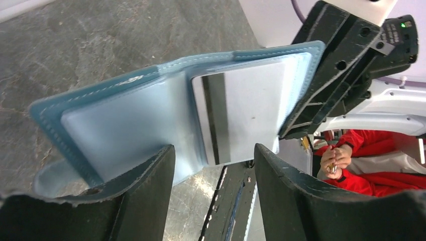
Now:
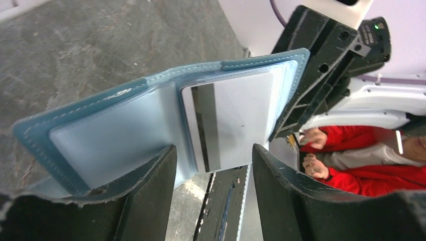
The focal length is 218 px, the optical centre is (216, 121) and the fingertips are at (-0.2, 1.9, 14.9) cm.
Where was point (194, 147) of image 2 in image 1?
[204, 139]
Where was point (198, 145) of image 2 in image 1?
[208, 136]
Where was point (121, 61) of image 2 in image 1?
[139, 53]
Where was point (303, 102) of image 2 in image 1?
[318, 100]
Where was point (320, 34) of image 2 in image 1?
[340, 30]
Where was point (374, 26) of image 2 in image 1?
[400, 24]
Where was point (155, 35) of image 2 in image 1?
[174, 29]
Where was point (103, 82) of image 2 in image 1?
[121, 73]
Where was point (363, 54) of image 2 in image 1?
[386, 52]
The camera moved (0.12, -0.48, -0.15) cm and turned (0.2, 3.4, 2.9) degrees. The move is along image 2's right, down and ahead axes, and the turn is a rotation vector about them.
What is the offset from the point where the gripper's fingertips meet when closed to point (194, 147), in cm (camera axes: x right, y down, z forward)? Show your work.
Match in image 1: (204, 139)
Lens distortion: small
With the camera's turn undone = (204, 139) rotated by (-0.2, -3.4, -2.9) degrees = (192, 141)
Parallax in y = 141 - 147 = -6 px, too small to triangulate
Estimated depth: about 14.6 cm
Right of the camera = (x - centre x) * depth / focal length = (194 - 216) * 14.6 / 218 = -1.5 cm
Down from the camera = (y - centre y) * depth / focal length = (147 - 121) * 14.6 / 218 = 1.7 cm
From the fingertips = (right, down, depth) - fingertips = (-1.5, 1.7, 14.6) - (-0.2, 1.9, 14.9) = (-1.3, -0.2, -0.3) cm
Between the fingers? yes
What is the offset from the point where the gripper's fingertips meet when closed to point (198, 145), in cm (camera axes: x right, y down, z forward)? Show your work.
Match in image 1: (208, 136)
Lens distortion: small
With the camera's turn undone = (208, 136) rotated by (-0.2, -3.4, -2.9) degrees = (196, 138)
Parallax in y = 138 - 145 = -7 px, too small to triangulate
Estimated depth: about 14.5 cm
Right of the camera = (x - centre x) * depth / focal length = (198 - 216) * 14.5 / 218 = -1.2 cm
Down from the camera = (y - centre y) * depth / focal length = (145 - 121) * 14.5 / 218 = 1.6 cm
From the fingertips = (right, down, depth) - fingertips = (-1.2, 1.6, 14.5) - (-0.2, 1.9, 14.9) = (-1.0, -0.3, -0.4) cm
Between the fingers? yes
